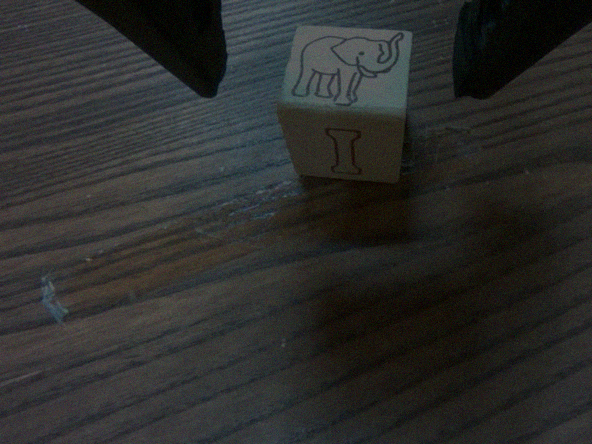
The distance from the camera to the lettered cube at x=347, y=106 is 9.3 cm.
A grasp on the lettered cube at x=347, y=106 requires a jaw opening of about 3.0 cm.
